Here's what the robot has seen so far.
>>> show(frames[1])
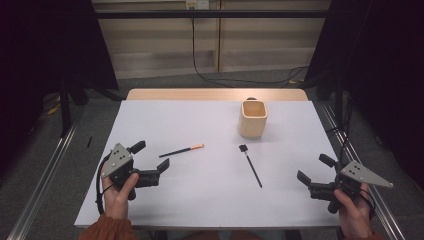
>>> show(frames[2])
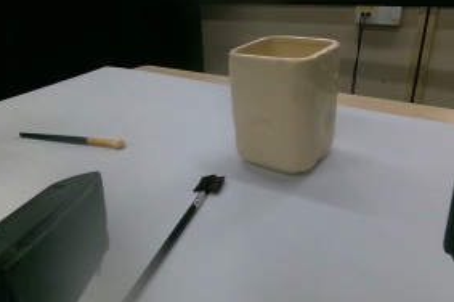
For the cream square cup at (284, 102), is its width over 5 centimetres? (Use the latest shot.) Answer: Yes.
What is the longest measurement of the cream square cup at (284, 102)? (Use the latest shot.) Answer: 13.8 centimetres.
